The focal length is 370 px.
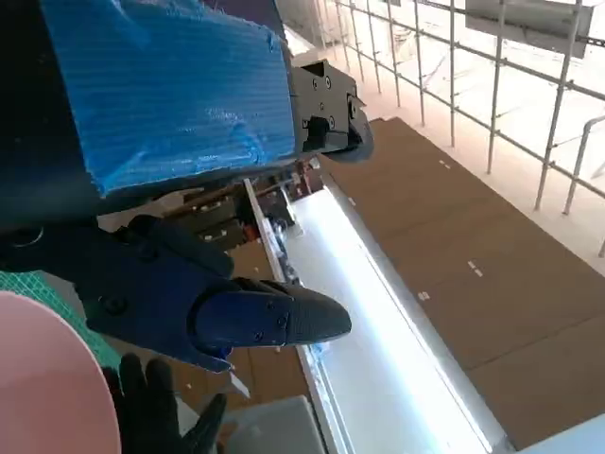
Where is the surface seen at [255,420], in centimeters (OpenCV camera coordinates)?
(-19.2, 80.3, 155.0)

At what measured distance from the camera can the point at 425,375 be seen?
1955 millimetres

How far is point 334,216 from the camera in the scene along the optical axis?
309.7 centimetres

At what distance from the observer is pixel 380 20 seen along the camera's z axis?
411.2cm

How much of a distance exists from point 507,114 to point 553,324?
1.82 m

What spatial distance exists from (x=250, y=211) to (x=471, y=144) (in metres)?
1.99

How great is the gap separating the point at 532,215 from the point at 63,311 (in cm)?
275.9

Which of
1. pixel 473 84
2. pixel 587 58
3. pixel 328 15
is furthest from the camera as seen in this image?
pixel 328 15

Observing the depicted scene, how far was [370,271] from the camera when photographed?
256.3 cm

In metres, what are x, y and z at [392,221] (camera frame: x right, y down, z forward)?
(0.618, -0.052, 2.508)

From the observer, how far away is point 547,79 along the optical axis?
2470mm

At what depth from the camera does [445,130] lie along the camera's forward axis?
345.8 cm

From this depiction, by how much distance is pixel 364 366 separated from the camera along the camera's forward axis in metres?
2.08

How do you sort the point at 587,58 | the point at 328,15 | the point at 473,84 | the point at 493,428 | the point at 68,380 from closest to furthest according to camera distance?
the point at 68,380, the point at 493,428, the point at 587,58, the point at 473,84, the point at 328,15

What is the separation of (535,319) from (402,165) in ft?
4.96

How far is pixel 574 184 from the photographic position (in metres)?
2.42

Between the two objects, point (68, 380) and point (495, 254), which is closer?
point (68, 380)

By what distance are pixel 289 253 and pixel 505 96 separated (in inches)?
81.46

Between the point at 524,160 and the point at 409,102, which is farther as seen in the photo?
the point at 409,102

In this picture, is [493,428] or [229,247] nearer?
[493,428]

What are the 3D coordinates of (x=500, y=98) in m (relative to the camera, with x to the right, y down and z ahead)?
(1.571, -1.030, 2.899)

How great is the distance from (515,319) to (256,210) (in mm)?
1897

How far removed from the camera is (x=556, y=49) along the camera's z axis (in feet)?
7.74
